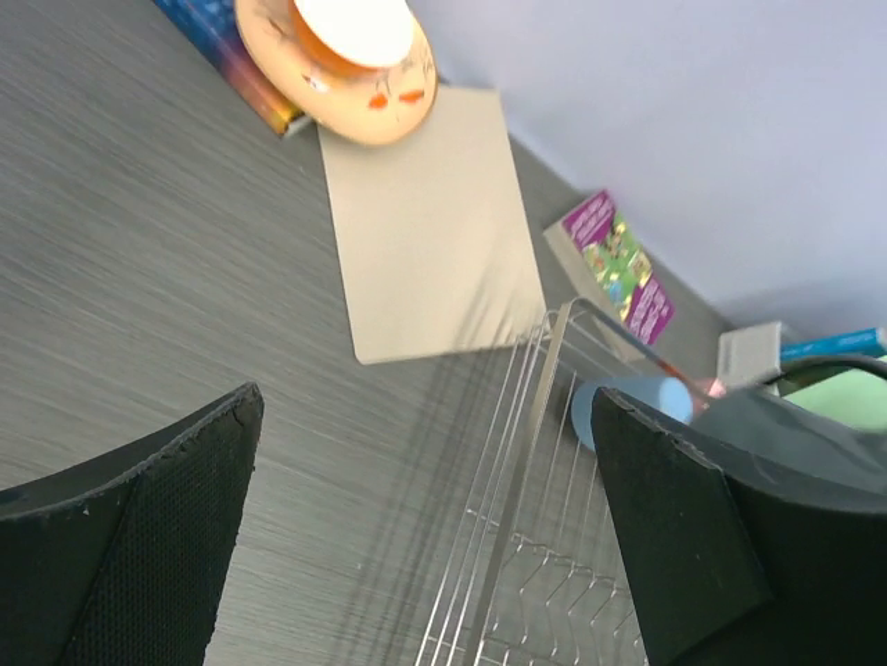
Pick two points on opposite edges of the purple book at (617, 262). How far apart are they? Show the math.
Real size ≈ 19.6 cm
Edge pixels: (582, 204), (660, 331)
Size in pixels = sqrt((660 - 582)^2 + (331 - 204)^2) = 149 px
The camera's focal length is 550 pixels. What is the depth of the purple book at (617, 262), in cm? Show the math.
Distance from the camera = focal length * real size / size in pixels = 550 * 19.6 / 149 = 72.3 cm
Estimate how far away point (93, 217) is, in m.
0.400
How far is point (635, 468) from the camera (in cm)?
12.0
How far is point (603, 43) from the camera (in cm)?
56.3
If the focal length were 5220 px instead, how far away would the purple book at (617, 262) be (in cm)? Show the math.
Distance from the camera = focal length * real size / size in pixels = 5220 * 19.6 / 149 = 686.7 cm
